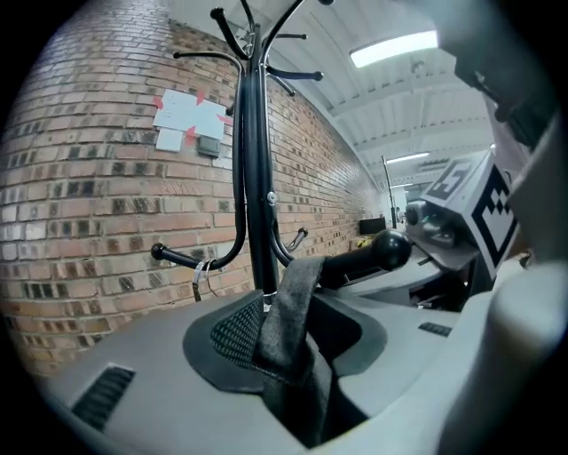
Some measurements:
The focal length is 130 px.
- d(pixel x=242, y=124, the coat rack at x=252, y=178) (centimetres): 8.3
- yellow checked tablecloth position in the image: No yellow checked tablecloth in this image.
